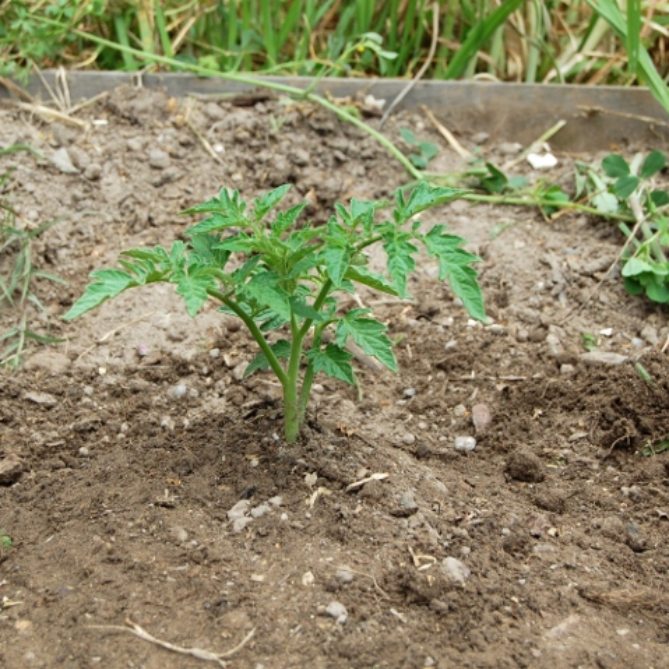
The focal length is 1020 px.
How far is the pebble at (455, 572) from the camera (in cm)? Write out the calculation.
Endpoints: (440, 562), (468, 577)
Actual span ≈ 6.3 cm
Span in the image = √((468 - 440)² + (577 - 562)²) = 32 px
Depth = focal length · actual span / span in the image = 1020 · 6.3 / 32 = 200.8 cm
